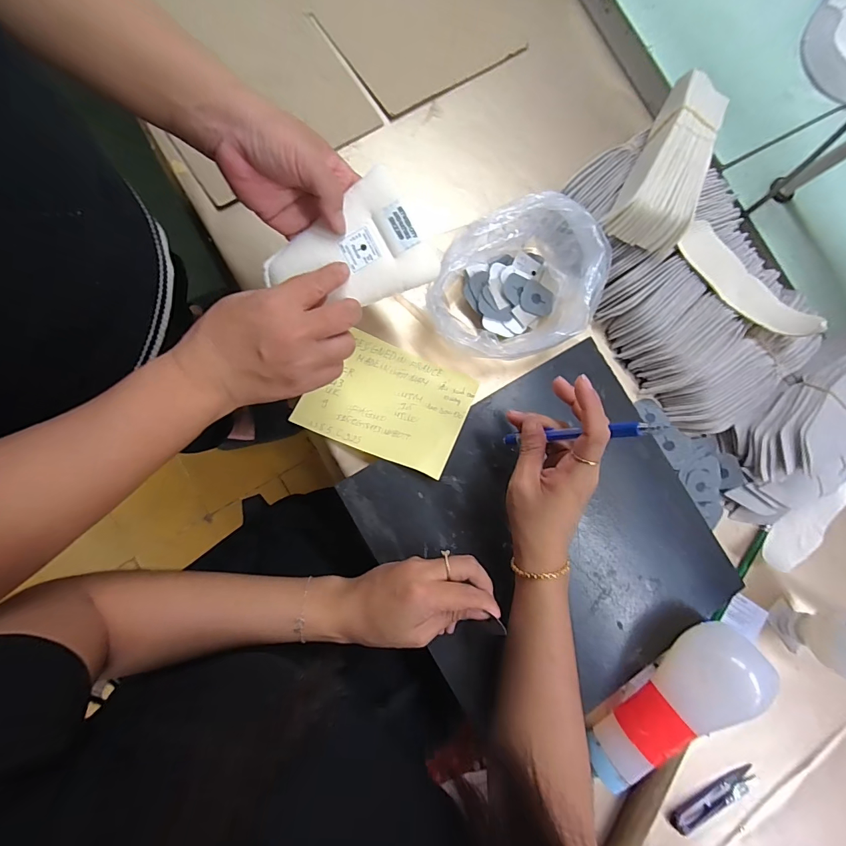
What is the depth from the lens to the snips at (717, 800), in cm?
40.3
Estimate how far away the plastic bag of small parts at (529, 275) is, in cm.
40.3
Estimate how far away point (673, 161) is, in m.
0.37
